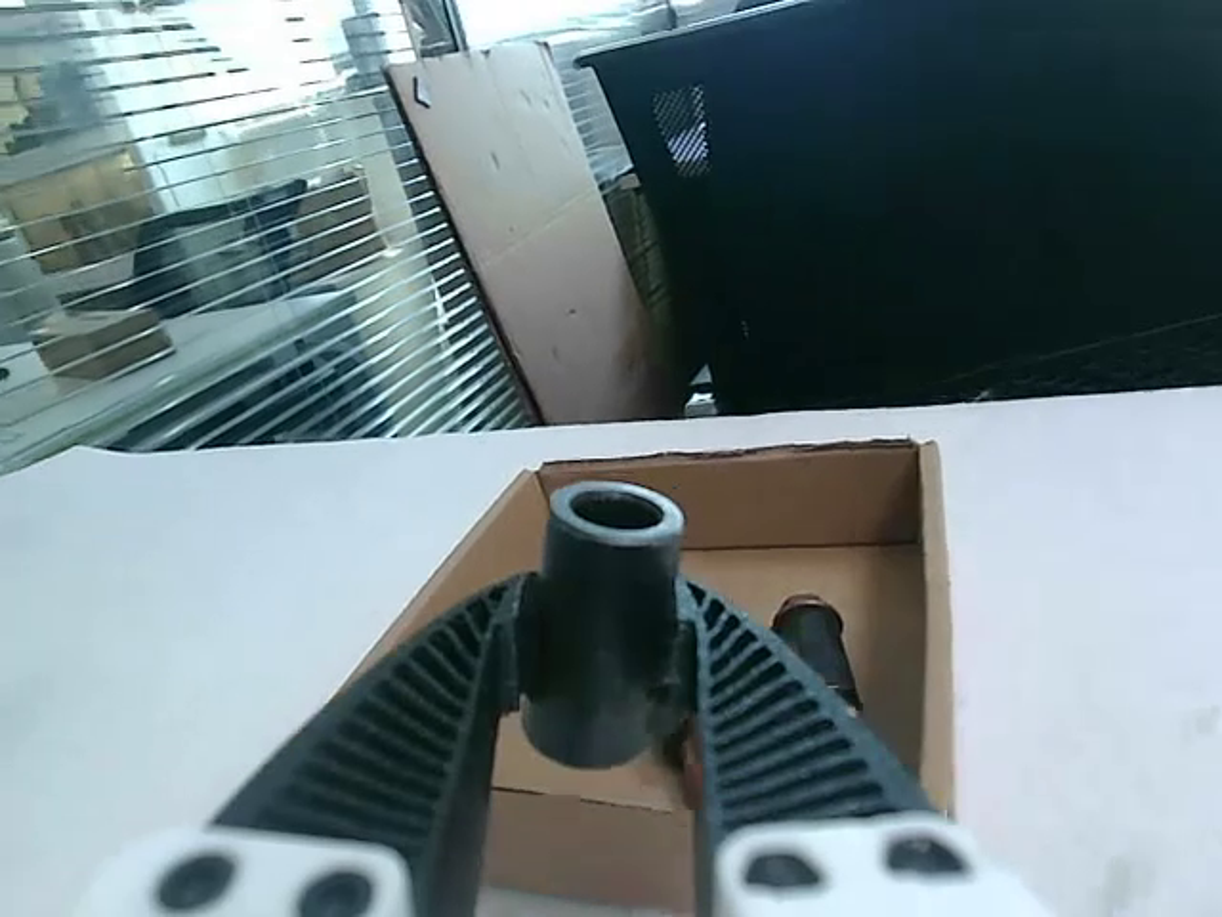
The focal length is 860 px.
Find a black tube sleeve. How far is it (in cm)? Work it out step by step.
Position in the image: (608, 671)
Edge pixels: (589, 766), (619, 483)
Span in pixels = √((619 - 589)² + (766 - 483)²) = 285 px
Physical span ≈ 4.2 cm
Distance from the camera = focal length × physical span / span in pixels = 860 × 4.2 / 285 = 12.7 cm
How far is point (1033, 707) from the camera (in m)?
0.237
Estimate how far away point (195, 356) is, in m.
1.019
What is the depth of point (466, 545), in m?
0.303
